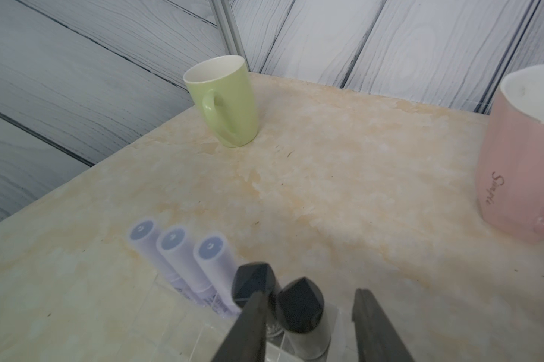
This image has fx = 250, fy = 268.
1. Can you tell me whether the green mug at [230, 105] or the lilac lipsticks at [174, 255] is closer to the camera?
The lilac lipsticks.
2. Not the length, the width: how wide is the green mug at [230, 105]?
68 mm.
